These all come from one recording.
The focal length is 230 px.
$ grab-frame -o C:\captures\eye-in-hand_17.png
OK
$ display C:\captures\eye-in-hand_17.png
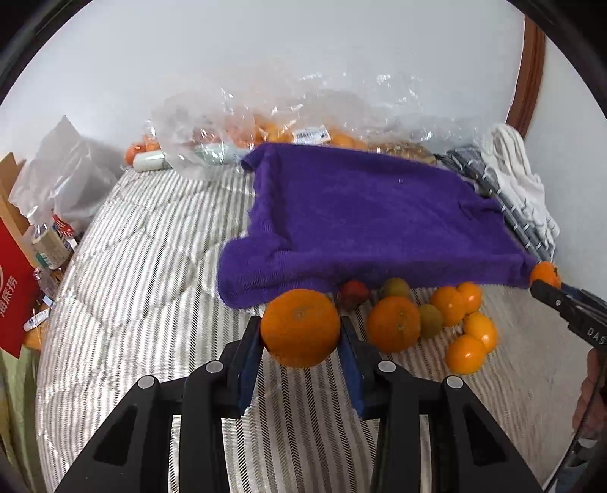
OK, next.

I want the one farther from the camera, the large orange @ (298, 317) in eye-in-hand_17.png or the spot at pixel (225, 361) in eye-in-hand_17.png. the large orange @ (298, 317) in eye-in-hand_17.png
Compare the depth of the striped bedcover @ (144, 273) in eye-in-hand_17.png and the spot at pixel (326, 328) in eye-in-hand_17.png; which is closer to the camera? the spot at pixel (326, 328) in eye-in-hand_17.png
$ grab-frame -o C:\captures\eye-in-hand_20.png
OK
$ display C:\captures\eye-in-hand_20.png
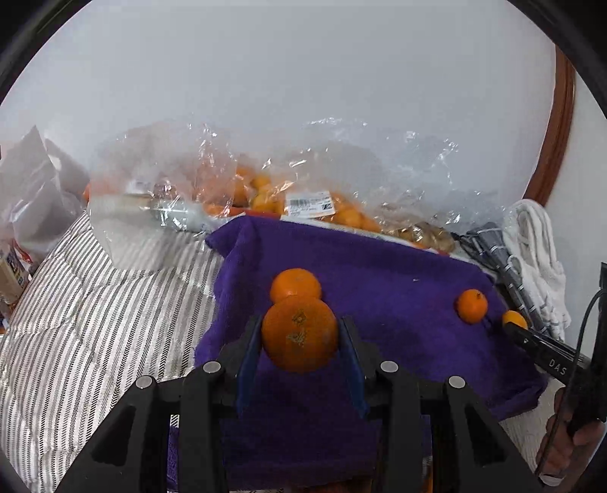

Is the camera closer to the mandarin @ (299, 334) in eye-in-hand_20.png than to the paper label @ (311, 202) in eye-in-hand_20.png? yes
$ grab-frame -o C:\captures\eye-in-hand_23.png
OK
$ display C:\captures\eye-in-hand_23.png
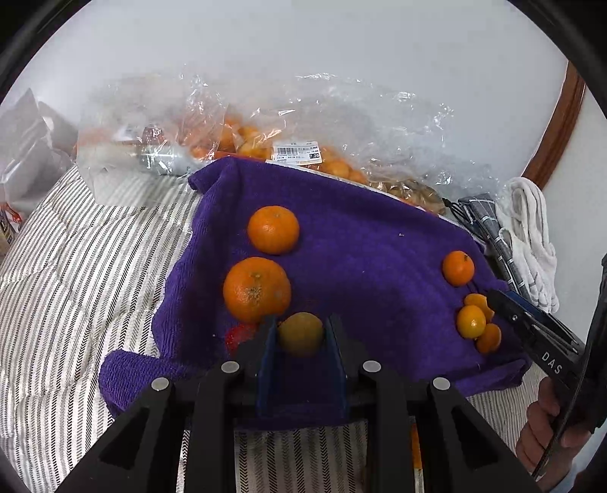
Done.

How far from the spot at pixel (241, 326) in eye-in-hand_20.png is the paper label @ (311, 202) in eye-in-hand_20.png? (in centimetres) approximately 18.9cm
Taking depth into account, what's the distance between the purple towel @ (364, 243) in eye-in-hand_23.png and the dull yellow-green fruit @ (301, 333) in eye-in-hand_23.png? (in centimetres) approximately 13.7cm
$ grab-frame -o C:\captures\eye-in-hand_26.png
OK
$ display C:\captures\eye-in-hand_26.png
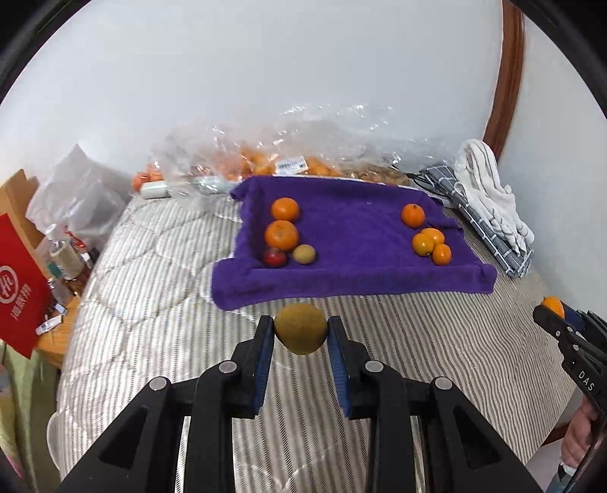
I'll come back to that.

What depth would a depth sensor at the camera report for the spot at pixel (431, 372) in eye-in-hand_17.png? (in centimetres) approximately 14.7cm
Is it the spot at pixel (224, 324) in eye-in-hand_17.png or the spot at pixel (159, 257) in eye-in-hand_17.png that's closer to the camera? the spot at pixel (224, 324) in eye-in-hand_17.png
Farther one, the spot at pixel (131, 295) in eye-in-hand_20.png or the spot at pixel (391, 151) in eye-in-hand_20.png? the spot at pixel (391, 151) in eye-in-hand_20.png
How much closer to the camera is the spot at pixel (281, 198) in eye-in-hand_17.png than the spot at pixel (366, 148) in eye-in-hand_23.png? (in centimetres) 4.5cm
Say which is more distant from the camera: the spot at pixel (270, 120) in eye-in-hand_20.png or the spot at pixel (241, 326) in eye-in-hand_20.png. the spot at pixel (270, 120) in eye-in-hand_20.png
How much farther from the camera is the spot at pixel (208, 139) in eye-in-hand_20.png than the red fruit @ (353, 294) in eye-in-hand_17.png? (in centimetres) 7.0cm
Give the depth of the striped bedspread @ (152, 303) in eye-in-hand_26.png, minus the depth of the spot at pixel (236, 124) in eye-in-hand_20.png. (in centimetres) -6.3cm
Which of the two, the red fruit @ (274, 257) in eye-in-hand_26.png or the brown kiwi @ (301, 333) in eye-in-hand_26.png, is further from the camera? the red fruit
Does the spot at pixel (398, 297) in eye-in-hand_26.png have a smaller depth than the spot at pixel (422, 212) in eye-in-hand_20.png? yes
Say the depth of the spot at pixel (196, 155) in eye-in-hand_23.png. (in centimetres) approximately 19.9cm
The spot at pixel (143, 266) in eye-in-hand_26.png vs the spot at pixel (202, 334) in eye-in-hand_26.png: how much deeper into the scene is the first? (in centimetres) approximately 4.8cm
